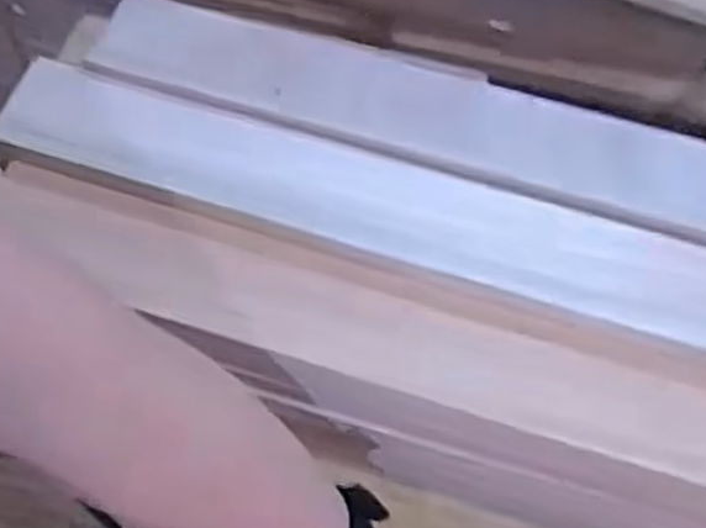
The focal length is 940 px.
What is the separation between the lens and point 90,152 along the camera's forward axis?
1.497 feet

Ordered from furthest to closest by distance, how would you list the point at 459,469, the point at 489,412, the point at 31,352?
1. the point at 459,469
2. the point at 489,412
3. the point at 31,352

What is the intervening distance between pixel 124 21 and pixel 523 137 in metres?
0.22

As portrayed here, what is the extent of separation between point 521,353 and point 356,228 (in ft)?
0.32

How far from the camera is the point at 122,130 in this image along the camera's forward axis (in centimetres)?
47.3

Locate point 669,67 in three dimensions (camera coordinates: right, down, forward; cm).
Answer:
(33.7, -21.0, 103.9)

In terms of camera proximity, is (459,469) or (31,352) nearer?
(31,352)

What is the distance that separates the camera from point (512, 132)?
1.607ft

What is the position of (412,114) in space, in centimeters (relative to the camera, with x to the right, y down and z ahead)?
(3.0, -7.7, 48.9)

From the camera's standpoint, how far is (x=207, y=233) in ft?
1.50

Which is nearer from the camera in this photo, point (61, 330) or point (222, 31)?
point (61, 330)

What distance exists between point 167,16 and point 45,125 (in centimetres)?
9.6

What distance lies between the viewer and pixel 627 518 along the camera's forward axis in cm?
46.5

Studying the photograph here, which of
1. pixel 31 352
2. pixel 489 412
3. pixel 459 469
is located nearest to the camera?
pixel 31 352

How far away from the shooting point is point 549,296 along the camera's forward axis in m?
0.45

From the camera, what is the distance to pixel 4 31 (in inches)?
45.19

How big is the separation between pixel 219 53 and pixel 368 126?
0.09 metres

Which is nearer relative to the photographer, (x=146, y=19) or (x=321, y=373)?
(x=321, y=373)

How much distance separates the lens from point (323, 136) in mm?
481

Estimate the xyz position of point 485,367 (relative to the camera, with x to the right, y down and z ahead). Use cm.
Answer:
(6.0, 4.7, 43.2)

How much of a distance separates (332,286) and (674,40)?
2.264 feet

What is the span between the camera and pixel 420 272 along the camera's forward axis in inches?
17.66

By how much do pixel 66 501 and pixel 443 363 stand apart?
0.684 feet
